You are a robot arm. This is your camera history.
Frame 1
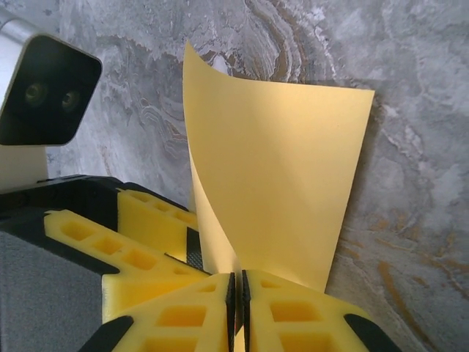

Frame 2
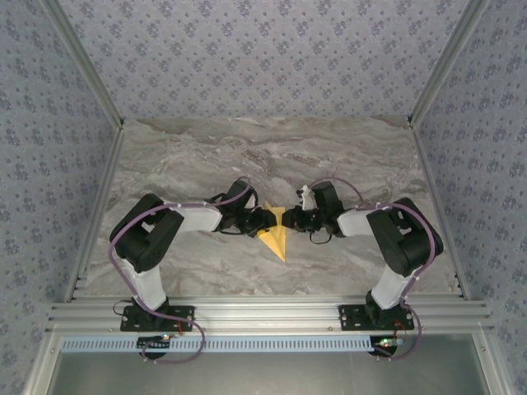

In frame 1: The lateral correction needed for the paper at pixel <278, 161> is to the right.
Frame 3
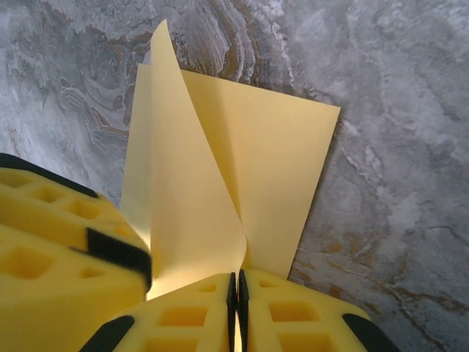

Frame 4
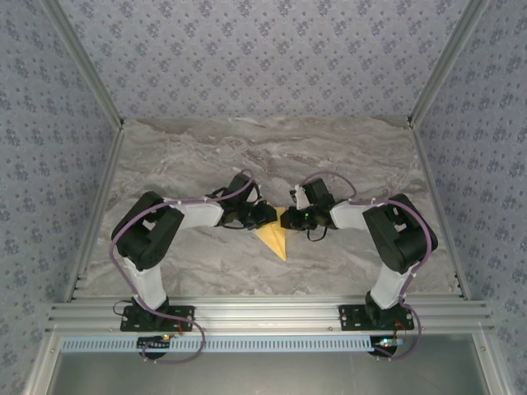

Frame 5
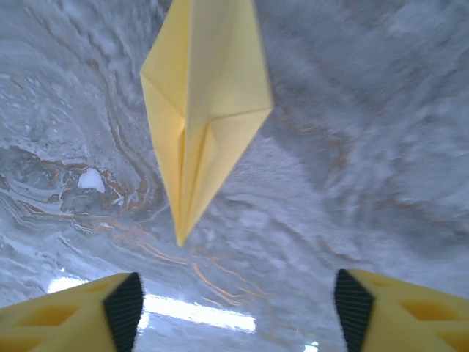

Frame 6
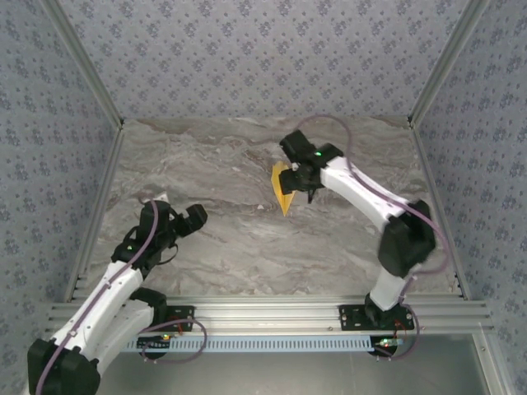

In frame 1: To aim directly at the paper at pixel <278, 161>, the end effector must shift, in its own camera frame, up.
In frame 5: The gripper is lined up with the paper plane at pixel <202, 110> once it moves 2.6 centimetres to the left and 2.4 centimetres up.
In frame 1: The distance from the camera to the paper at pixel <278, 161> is 10.6 centimetres.
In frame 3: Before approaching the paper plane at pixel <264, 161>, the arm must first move 0.8 centimetres to the right and 3.9 centimetres up.
